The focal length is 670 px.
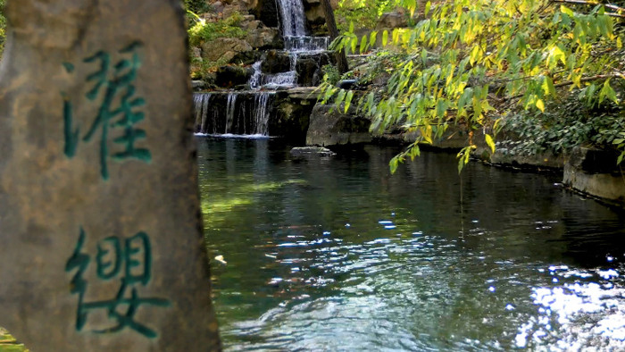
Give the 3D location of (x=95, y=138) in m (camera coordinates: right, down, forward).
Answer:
(-0.72, -0.12, 2.23)

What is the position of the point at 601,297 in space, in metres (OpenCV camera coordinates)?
(2.20, 0.93, 5.14)

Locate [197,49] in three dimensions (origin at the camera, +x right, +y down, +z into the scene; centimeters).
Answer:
(-445, -490, 2611)

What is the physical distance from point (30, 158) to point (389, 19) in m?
23.3

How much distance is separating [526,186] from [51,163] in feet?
30.1

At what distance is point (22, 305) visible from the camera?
2.20 m

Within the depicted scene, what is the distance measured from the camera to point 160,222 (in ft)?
7.38

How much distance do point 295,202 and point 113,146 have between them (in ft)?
23.8

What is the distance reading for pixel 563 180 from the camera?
10.3 meters

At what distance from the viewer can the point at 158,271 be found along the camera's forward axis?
226cm

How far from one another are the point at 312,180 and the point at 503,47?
25.1 feet

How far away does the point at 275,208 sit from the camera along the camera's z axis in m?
9.02

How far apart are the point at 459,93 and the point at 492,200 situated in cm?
522

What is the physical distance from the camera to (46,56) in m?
2.20

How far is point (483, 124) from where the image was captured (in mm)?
6070

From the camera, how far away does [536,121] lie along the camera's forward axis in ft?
30.3

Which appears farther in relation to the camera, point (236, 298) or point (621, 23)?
point (621, 23)

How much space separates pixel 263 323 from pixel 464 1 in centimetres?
255

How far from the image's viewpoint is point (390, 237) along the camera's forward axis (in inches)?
286

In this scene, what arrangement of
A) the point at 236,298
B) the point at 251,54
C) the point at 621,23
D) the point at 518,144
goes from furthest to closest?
the point at 251,54, the point at 518,144, the point at 621,23, the point at 236,298

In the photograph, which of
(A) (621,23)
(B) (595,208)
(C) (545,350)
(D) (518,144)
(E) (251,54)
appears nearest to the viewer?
(C) (545,350)

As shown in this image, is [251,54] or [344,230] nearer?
[344,230]
